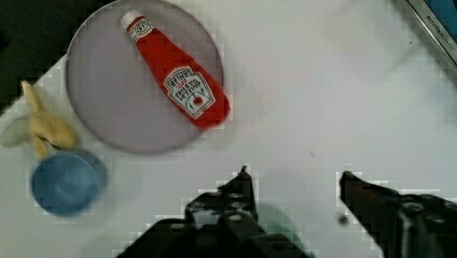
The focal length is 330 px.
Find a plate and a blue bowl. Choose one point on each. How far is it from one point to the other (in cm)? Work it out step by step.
Plate: pixel (126, 111), depth ≈ 51.0 cm
Blue bowl: pixel (69, 177), depth ≈ 50.0 cm
Difference across the image ≈ 12.9 cm
Depth difference = 51.0 - 50.0 = 1.0 cm
Total distance = √(difference across the image² + depth difference²) = √(12.9² + 1.0²) = 12.9 cm
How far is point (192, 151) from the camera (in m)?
0.537
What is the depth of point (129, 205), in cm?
53.0
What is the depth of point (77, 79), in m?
0.495
